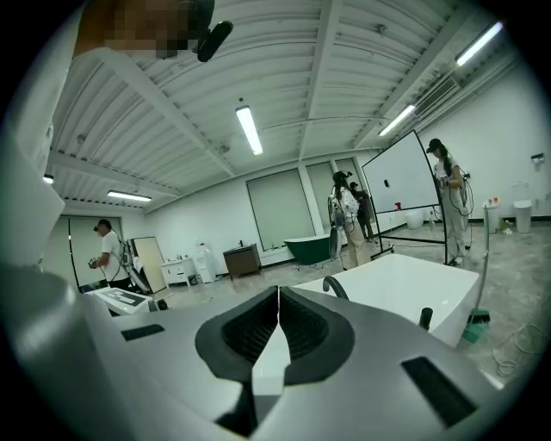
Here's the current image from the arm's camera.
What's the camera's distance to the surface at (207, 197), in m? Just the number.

4.47

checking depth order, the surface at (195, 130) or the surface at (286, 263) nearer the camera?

surface at (195, 130)

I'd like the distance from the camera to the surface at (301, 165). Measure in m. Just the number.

4.30

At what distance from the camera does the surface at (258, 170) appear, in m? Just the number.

4.37

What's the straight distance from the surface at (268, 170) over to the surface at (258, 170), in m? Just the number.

0.34

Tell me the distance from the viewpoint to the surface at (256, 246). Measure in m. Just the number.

4.25

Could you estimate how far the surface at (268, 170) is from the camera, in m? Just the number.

4.36

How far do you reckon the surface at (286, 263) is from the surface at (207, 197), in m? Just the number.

3.64

